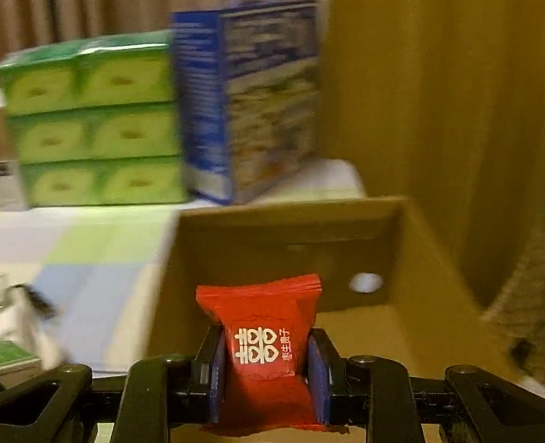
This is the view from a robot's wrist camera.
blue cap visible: No.
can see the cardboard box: Yes.
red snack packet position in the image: x=265, y=339
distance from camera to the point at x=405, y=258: 42 cm.
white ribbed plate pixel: No white ribbed plate in view.
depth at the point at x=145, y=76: 57 cm.
